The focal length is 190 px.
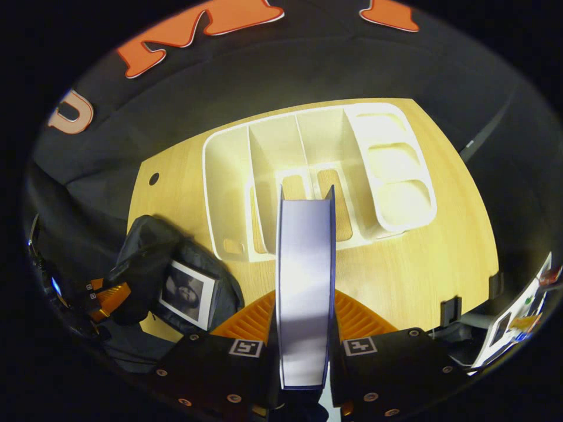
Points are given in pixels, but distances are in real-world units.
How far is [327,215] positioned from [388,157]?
19.9 cm

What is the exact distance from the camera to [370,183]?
0.230 metres

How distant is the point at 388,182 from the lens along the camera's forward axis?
0.229m

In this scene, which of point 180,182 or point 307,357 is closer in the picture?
point 307,357

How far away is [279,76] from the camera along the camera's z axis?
1.151 ft

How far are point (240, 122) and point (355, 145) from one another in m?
0.445

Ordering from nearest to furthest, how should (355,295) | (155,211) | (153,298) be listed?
(355,295), (153,298), (155,211)

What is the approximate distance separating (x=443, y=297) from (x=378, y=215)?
308mm

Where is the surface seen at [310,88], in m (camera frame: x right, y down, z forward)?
(0.069, -0.383, 0.406)

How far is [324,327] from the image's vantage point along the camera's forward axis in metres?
0.095

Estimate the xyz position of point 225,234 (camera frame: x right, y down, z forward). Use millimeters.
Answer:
(-101, 48, 326)

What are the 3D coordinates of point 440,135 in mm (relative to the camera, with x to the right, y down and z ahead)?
(468, -269, 364)

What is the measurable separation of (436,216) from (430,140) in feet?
0.869

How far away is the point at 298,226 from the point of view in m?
0.116

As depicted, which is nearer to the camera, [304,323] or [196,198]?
[304,323]

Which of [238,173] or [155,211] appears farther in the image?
[155,211]

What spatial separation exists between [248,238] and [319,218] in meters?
0.314

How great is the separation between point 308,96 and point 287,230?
1.692 ft

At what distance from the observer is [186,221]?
18.76 inches

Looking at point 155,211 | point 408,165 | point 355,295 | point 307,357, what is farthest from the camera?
point 155,211

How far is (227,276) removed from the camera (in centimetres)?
38.0

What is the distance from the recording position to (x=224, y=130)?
286mm

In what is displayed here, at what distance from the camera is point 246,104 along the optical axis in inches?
18.17
